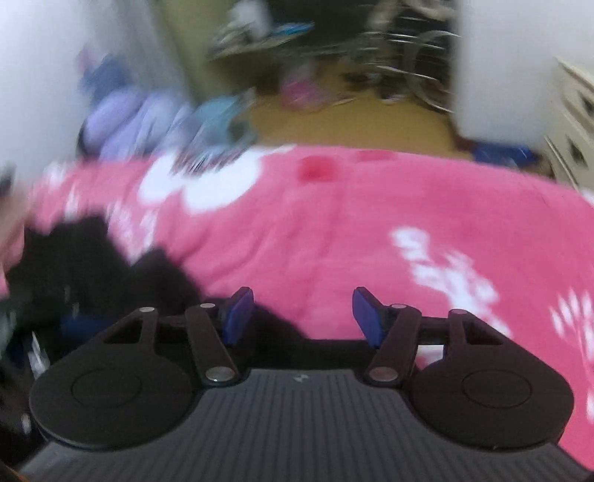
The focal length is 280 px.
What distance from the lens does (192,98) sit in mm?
1443

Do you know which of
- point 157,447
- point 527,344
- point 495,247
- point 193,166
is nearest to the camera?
point 157,447

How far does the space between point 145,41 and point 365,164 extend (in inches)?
58.07

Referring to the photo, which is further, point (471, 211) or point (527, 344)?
point (471, 211)

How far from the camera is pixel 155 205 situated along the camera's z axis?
0.312 m

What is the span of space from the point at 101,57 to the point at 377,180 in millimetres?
1678

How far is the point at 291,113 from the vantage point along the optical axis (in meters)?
1.589

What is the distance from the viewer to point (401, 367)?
0.187 feet

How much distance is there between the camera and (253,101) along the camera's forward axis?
1.843 m

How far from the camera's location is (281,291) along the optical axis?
8.16 inches

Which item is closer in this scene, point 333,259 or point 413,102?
point 333,259

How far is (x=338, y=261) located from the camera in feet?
0.708

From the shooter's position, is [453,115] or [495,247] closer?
[495,247]

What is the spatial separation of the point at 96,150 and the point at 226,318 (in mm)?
962

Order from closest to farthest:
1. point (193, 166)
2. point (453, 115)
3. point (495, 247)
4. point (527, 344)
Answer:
1. point (527, 344)
2. point (495, 247)
3. point (193, 166)
4. point (453, 115)

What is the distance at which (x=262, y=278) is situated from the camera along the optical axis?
21.9 centimetres

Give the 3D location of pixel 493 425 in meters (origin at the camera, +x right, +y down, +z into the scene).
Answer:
(0.037, 0.037, 0.034)

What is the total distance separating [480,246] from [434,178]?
84mm

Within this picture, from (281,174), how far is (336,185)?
2.58 inches

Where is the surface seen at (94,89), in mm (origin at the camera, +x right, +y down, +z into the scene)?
(-1086, -752, 998)

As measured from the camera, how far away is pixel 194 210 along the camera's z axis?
11.39 inches

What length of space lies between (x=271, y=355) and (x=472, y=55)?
1180 mm

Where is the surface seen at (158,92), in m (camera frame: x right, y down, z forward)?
(-0.788, -0.768, 1.229)
